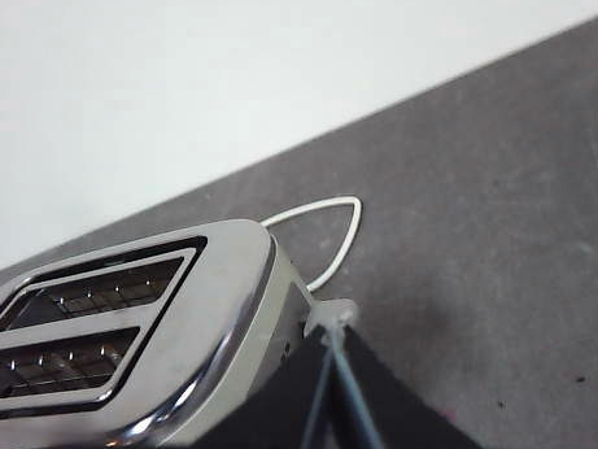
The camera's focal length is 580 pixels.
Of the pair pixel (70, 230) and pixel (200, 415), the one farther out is pixel (70, 230).
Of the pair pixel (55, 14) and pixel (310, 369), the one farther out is pixel (55, 14).
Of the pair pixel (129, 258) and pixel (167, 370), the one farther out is pixel (129, 258).
